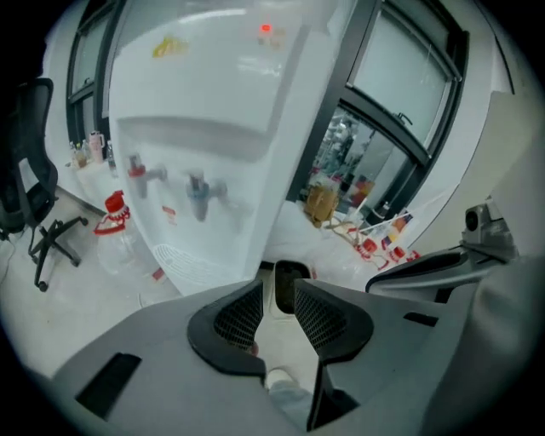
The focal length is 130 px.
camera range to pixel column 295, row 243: 63.3 cm
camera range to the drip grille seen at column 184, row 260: 25.9 cm
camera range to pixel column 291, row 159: 10.8 cm
